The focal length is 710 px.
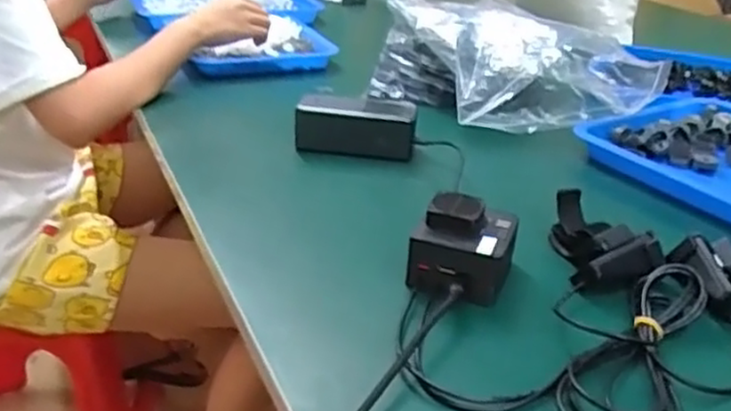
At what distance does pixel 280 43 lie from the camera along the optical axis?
1121mm

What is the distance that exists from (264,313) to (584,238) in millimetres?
263

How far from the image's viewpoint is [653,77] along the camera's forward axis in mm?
923

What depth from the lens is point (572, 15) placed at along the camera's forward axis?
120.0 cm

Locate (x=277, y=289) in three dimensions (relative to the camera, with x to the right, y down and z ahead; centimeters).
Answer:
(-6.8, 6.5, 54.8)

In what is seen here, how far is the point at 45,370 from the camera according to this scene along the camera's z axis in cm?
144.4

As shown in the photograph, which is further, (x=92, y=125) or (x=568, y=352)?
(x=92, y=125)

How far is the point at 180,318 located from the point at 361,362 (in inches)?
40.52

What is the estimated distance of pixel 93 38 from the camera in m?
1.225

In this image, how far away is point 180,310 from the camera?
1.419 metres

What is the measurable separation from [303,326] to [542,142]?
442 mm

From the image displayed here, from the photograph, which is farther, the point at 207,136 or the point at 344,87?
the point at 344,87

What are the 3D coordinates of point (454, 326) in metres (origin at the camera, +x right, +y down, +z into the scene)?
(0.065, 0.088, 0.515)

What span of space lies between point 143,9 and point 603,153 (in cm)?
84.0

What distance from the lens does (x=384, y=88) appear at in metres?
0.949

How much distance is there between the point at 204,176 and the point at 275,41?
476 millimetres

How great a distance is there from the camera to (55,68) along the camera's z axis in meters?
0.813

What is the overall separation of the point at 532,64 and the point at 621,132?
12.7 cm

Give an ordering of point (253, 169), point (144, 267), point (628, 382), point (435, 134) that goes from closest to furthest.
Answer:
point (628, 382), point (253, 169), point (435, 134), point (144, 267)

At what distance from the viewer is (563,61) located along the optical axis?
2.705ft

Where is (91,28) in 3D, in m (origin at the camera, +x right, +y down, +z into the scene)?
(-0.470, -0.302, 1.223)

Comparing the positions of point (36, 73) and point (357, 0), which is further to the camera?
point (357, 0)

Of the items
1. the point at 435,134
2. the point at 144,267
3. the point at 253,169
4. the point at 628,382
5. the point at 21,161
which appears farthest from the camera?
the point at 144,267
